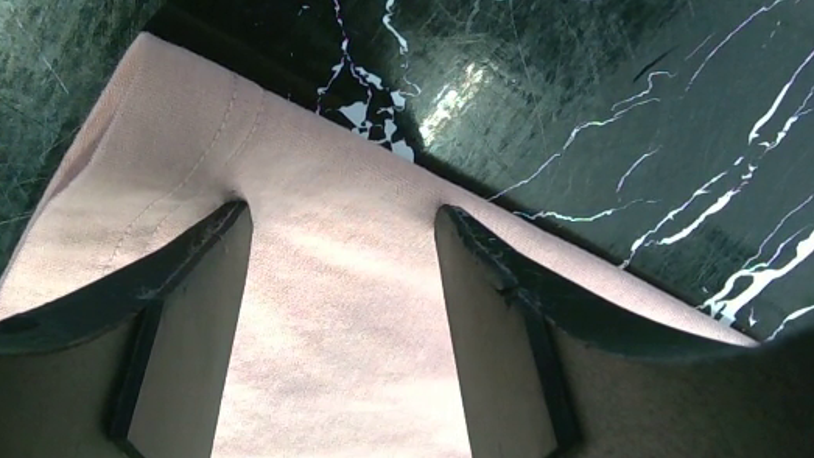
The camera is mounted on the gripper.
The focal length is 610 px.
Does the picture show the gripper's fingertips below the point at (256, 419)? No.
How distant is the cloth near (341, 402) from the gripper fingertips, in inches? About 3.1 in.
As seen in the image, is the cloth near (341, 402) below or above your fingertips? Below.
